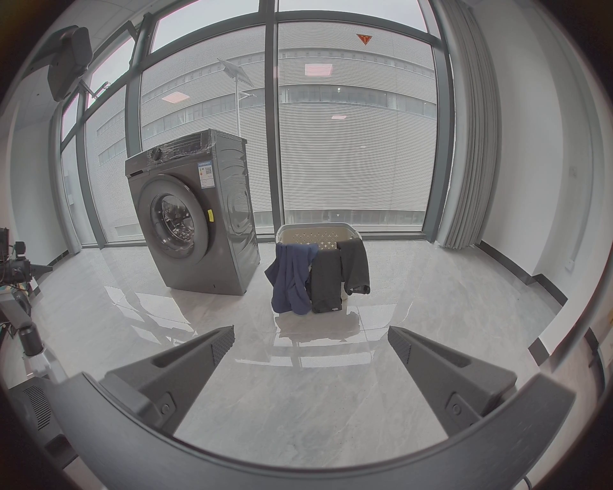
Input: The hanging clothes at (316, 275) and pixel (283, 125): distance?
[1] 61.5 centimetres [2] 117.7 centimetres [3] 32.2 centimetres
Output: 2
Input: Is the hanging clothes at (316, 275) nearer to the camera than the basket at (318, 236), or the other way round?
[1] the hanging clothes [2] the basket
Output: 1
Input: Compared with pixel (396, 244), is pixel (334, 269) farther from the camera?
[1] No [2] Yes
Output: 1
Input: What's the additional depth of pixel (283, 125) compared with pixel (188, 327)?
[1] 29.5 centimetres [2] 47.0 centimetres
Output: 2
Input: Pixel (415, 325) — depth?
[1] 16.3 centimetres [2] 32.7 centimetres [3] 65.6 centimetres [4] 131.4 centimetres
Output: 3
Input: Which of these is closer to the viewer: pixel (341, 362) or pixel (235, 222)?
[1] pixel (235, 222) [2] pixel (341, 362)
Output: 2
